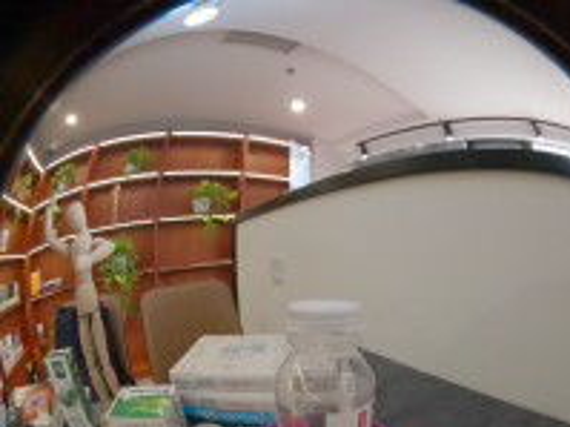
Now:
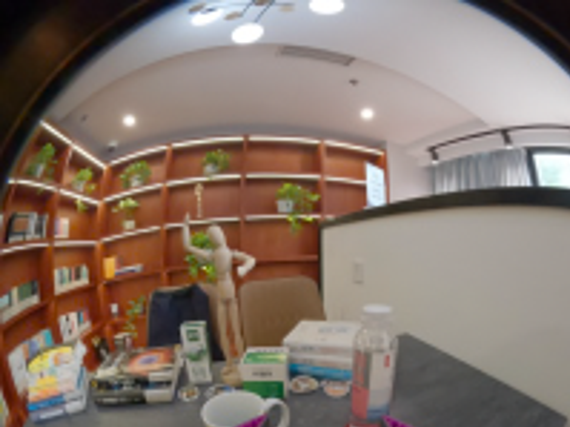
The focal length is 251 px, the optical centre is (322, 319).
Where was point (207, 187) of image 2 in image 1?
[125, 188]
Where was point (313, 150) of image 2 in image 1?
[236, 145]
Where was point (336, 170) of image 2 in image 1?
[258, 167]
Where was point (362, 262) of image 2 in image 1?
[282, 257]
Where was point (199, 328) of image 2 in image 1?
[62, 358]
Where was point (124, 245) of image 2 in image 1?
[47, 257]
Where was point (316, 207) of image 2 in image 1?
[234, 206]
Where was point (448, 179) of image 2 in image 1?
hidden
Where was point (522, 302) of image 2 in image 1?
[514, 291]
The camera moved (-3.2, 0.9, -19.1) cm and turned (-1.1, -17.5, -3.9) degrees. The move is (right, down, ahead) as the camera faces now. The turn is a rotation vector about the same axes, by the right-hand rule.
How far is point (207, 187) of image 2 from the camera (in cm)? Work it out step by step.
Match in image 1: (125, 188)
Lens distortion: too large to triangulate
Estimated depth ≈ 212.5 cm
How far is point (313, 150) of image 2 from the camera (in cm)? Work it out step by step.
Match in image 1: (236, 145)
Lens distortion: too large to triangulate
Estimated depth ≈ 234.2 cm
